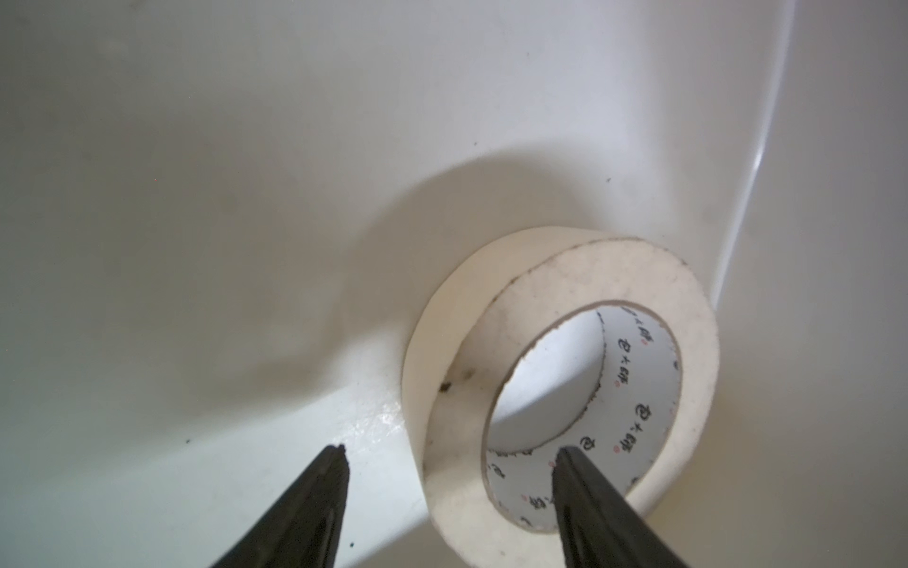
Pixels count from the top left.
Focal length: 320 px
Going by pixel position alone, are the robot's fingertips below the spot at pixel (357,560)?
no
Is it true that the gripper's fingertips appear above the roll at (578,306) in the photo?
no
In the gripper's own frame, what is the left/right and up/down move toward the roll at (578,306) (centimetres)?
right by 3.6 cm, then up by 4.2 cm
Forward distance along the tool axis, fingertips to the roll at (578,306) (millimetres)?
15 mm
